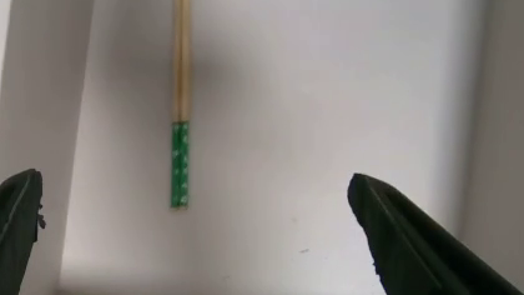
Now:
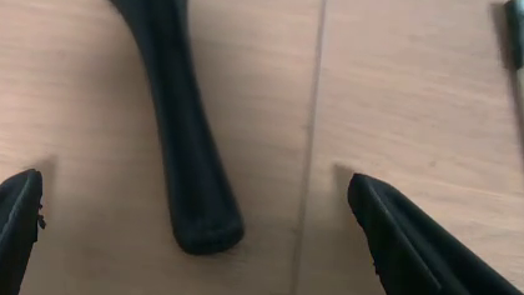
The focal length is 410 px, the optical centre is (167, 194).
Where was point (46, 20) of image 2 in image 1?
out of view
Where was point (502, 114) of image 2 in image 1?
out of view
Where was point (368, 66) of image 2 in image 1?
out of view
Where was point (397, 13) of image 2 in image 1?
out of view
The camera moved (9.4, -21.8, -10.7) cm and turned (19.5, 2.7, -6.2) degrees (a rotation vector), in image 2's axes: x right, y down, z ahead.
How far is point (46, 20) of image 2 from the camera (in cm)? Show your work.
Match in image 1: out of view, so can't triangulate
Depth by eye ≈ 17.6 cm
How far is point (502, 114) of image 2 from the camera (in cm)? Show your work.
Match in image 1: out of view, so can't triangulate
Depth by eye ≈ 15.1 cm
